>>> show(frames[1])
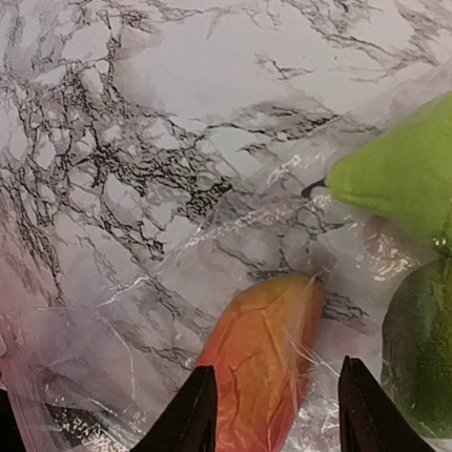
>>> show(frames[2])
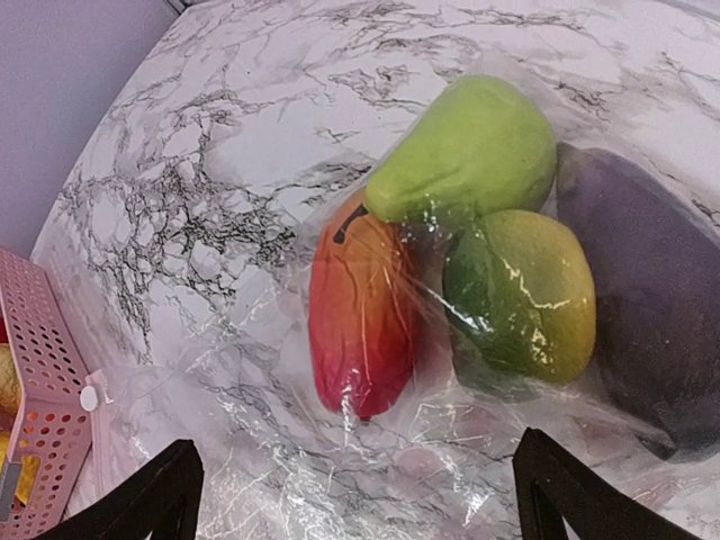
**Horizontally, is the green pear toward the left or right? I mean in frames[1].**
right

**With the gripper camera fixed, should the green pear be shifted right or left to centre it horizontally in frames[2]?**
left

